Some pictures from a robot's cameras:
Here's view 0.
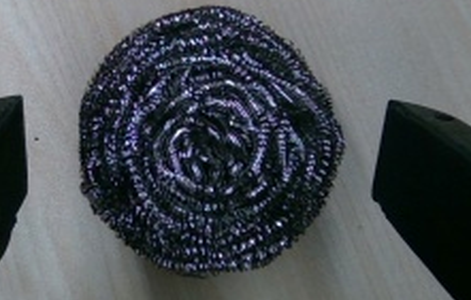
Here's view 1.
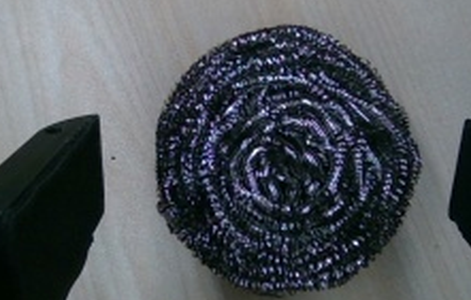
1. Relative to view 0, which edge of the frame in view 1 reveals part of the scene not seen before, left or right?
Left
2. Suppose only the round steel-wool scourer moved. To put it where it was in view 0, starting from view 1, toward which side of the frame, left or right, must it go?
Left
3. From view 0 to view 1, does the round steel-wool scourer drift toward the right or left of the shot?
Right
